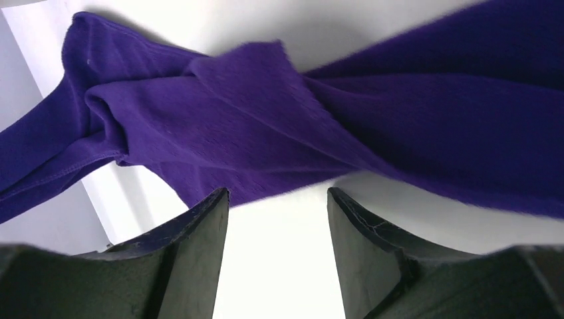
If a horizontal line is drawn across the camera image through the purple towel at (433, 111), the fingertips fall below it.
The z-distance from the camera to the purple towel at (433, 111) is 4.0 inches.
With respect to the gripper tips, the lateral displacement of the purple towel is 2.2 inches right.
